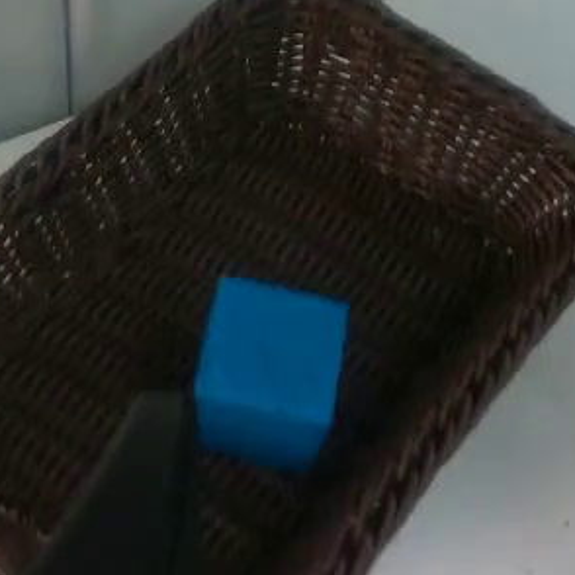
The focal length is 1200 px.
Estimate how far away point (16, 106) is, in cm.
58.9
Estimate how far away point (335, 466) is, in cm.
45.4
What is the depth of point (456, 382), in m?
0.425
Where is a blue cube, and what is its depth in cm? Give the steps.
Position in the image: (268, 366)
Edge pixels: (252, 461), (286, 290)
Apparent size = sqrt((286 - 252)^2 + (461 - 290)^2) = 174 px
True size: about 6.6 cm
Distance = focal length * true size / apparent size = 1200 * 6.6 / 174 = 45.5 cm
